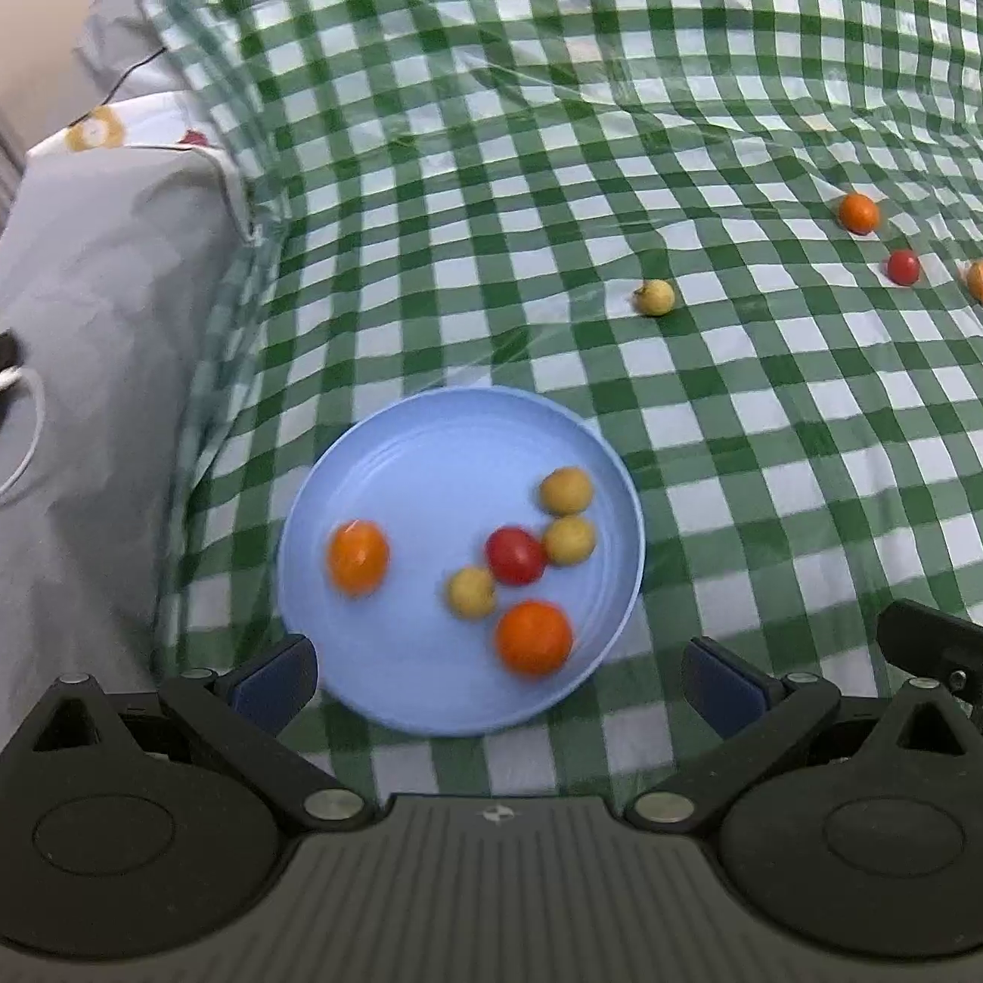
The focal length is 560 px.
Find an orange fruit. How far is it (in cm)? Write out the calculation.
Pixel: (532, 640)
Opposite edges: (494, 638), (572, 638)
Apparent span = 572 - 494 = 78 px
Physical span ≈ 3.7 cm
Depth = focal length · physical span / apparent span = 560 · 3.7 / 78 = 26.6 cm
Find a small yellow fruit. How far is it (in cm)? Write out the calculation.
Pixel: (570, 537)
Opposite edges: (544, 547), (595, 534)
Apparent span = √((595 - 544)² + (547 - 534)²) = 53 px
Physical span ≈ 2.7 cm
Depth = focal length · physical span / apparent span = 560 · 2.7 / 53 = 28.5 cm
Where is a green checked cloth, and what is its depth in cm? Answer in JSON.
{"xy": [469, 178], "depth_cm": 46.3}
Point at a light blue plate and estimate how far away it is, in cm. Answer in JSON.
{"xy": [448, 466], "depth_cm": 32.5}
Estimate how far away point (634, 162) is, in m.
0.446
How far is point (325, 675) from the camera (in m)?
0.263
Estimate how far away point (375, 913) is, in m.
0.042
